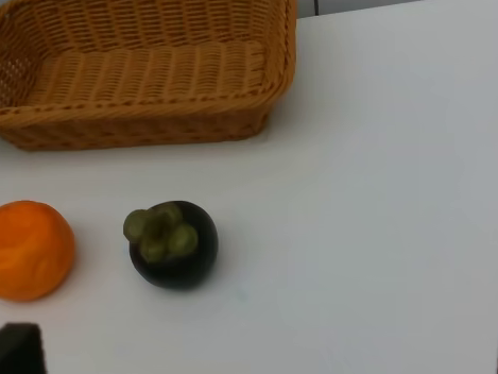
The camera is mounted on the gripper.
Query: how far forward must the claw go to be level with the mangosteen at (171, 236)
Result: 28.0 cm
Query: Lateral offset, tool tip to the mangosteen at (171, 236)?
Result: left 4.7 cm
